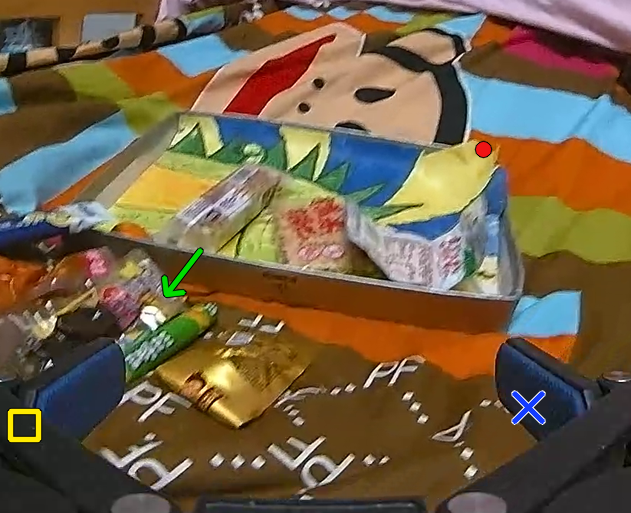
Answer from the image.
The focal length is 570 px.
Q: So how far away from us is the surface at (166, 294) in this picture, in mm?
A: 363 mm
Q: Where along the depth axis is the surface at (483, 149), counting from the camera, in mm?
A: 558 mm
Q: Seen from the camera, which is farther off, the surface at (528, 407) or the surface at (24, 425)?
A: The surface at (528, 407)
